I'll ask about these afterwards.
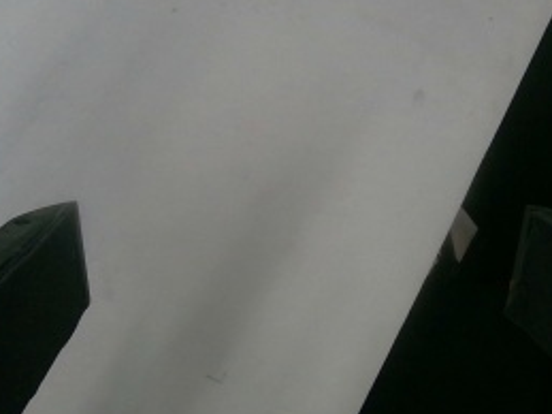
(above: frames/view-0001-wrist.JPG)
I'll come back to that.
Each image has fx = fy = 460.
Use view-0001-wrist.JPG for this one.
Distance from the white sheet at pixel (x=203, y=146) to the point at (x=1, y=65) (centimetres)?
8.4
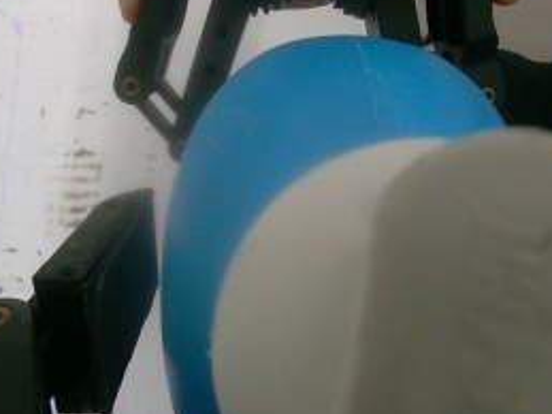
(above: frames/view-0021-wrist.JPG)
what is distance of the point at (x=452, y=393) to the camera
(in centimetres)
6.0
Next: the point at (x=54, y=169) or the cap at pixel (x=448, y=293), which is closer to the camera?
cap at pixel (x=448, y=293)
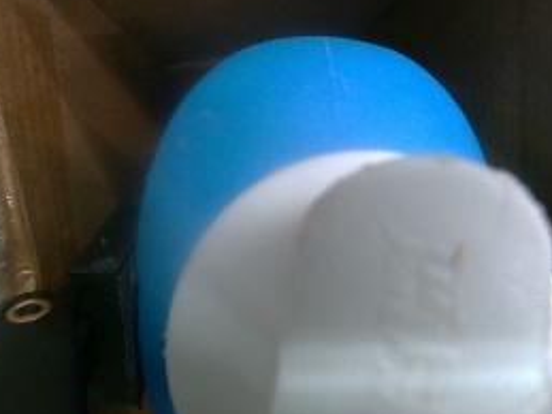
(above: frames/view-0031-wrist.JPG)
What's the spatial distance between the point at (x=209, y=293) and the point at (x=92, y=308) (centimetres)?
2.6
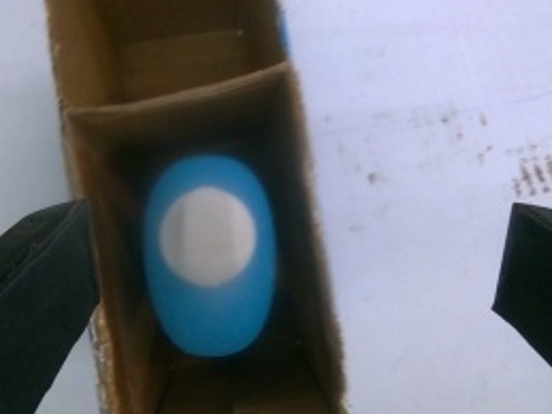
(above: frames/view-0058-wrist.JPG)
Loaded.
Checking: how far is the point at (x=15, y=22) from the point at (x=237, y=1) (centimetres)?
18.5
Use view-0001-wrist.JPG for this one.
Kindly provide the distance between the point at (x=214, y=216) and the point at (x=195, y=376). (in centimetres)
6.4
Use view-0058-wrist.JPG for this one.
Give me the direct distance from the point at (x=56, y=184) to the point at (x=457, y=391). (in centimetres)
34.9
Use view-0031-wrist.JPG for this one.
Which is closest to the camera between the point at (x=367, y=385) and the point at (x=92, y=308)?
point at (x=367, y=385)
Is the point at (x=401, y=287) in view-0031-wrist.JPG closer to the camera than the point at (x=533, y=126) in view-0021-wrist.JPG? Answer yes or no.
yes
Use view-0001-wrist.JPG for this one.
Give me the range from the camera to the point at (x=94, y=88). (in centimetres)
17.8
